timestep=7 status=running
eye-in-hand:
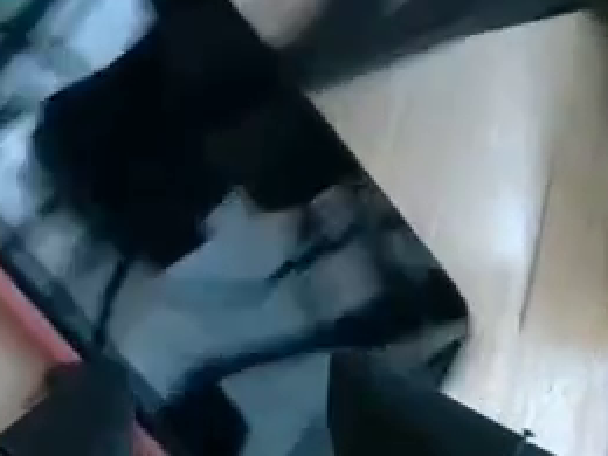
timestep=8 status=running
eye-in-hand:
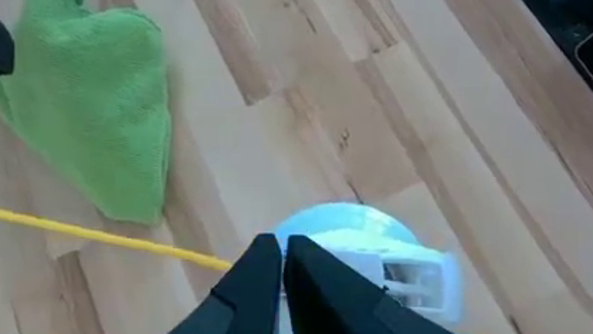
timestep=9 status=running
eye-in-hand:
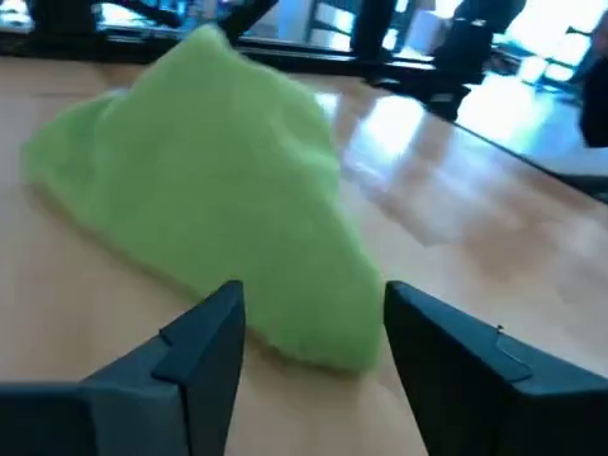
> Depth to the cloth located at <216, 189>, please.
6.2 inches
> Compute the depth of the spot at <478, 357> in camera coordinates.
2.7 inches
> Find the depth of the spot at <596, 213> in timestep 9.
12.8 inches
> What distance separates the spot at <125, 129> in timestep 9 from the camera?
6.7 inches
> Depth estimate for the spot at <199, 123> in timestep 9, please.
6.3 inches
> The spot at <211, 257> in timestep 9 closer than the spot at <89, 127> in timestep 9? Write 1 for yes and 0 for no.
1
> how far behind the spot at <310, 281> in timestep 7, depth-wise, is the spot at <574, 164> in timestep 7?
3.2 inches
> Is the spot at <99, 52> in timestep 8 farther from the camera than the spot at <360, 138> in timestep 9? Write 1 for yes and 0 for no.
0
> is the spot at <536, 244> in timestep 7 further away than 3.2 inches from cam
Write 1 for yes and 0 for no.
1
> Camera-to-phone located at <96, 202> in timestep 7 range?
4.4 inches
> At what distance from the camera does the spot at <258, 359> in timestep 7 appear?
4.8 inches
